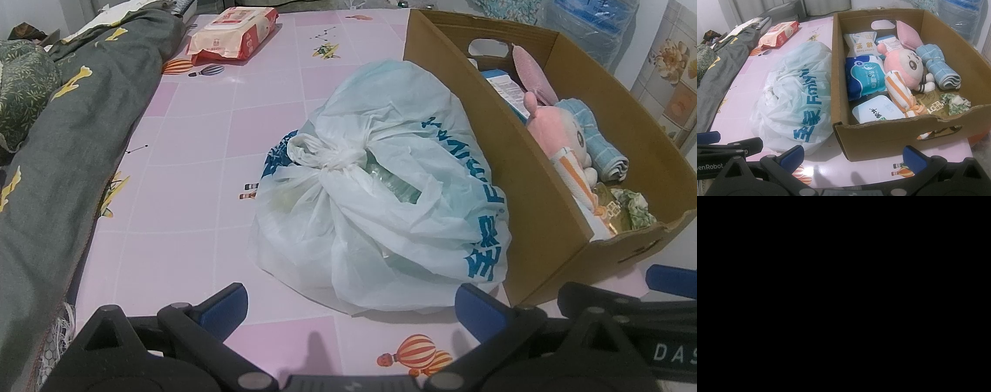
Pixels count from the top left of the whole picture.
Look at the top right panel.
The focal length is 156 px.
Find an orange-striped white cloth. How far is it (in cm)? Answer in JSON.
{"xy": [900, 92], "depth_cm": 21.2}
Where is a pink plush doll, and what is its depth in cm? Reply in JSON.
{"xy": [905, 67], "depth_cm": 23.1}
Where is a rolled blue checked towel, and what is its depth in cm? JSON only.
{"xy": [939, 68], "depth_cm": 26.0}
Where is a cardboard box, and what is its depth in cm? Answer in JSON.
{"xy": [884, 137], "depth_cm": 17.4}
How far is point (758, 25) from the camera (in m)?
0.60
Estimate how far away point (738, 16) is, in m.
1.88
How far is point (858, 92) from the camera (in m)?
0.27
